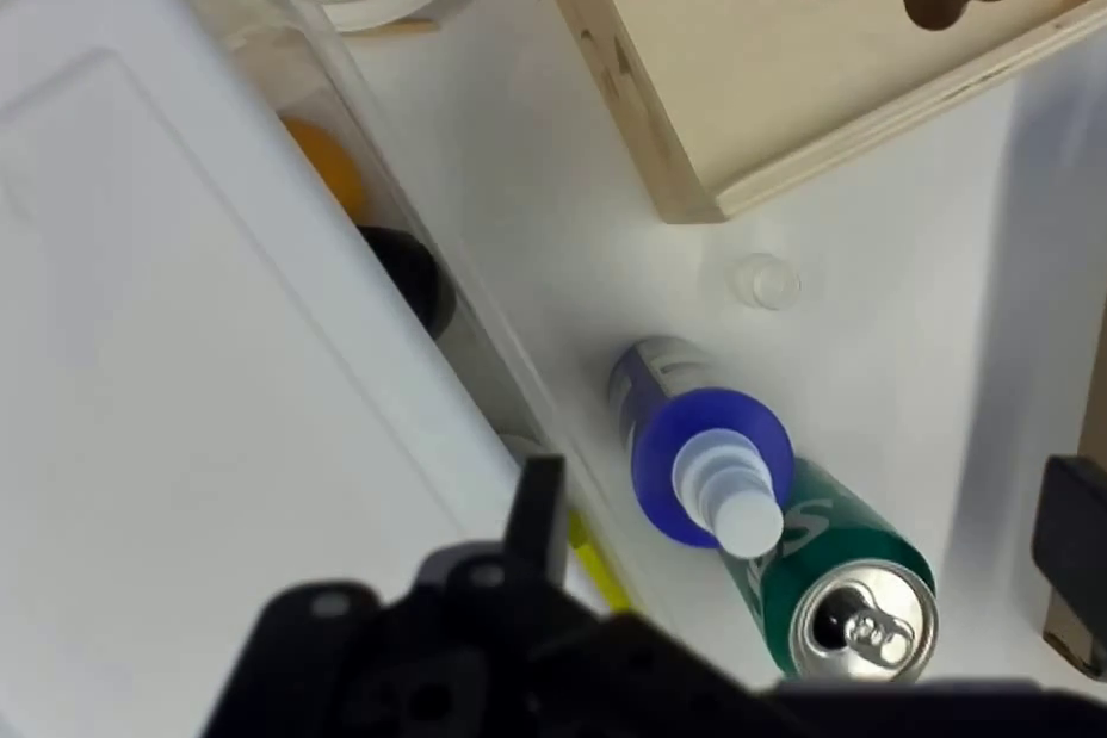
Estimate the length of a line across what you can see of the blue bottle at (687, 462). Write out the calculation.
Physical span ≈ 4.7 cm
Edges: (644, 512), (747, 394)
Span in the image = √((747 − 644)² + (512 − 394)²) = 157 px
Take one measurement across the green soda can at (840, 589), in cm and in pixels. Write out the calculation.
Physical span ≈ 6.3 cm
Edges: (780, 667), (890, 526)
Span in the image = √((890 − 780)² + (667 − 526)²) = 179 px
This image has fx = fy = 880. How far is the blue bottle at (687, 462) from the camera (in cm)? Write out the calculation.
Distance from the camera = focal length × physical span / span in the image = 880 × 4.7 / 157 = 26.3 cm
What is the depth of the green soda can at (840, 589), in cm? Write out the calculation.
Distance from the camera = focal length × physical span / span in the image = 880 × 6.3 / 179 = 31.0 cm
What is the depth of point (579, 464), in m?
0.402
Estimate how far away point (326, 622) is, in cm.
10.3
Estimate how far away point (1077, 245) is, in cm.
41.5
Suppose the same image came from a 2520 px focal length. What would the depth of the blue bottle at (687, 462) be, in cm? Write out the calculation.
Distance from the camera = focal length × physical span / span in the image = 2520 × 4.7 / 157 = 75.4 cm
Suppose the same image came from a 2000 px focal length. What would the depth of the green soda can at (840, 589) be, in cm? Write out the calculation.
Distance from the camera = focal length × physical span / span in the image = 2000 × 6.3 / 179 = 70.4 cm
